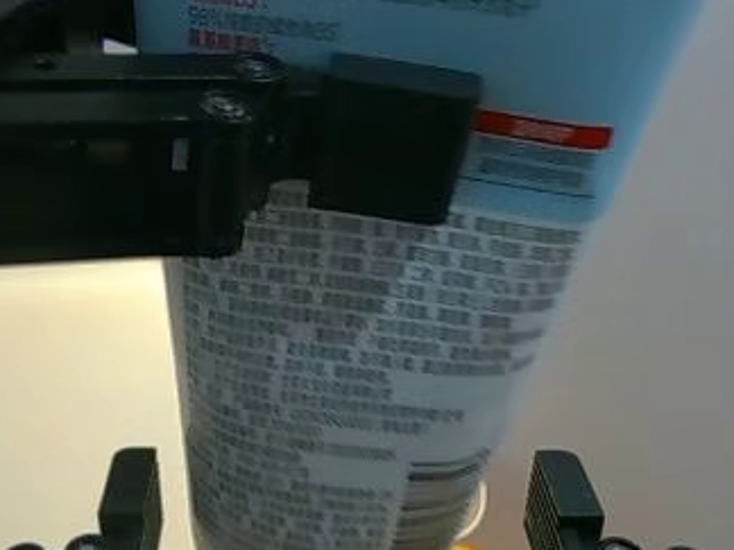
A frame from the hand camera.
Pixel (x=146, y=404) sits 16.9 in from the camera.
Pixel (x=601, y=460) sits 15.4 in from the camera.
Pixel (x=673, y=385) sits 14.6 in from the camera.
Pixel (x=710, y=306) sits 14.2 in from the camera.
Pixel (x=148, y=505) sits 6.2 in from the camera.
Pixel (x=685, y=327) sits 14.4 in from the camera.
